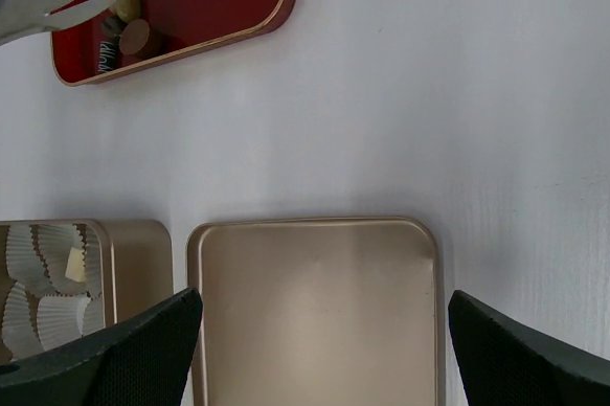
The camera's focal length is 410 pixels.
Turn this picture through a full turn: is the paper cup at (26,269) then on the right or left of it? -> Left.
Were the paper cup dragged directly toward the gripper, would it drift left or right in this view? -> Right.
Rotating the image by a full turn, which half holds the red tray at (205,25), right or left? -> Left.
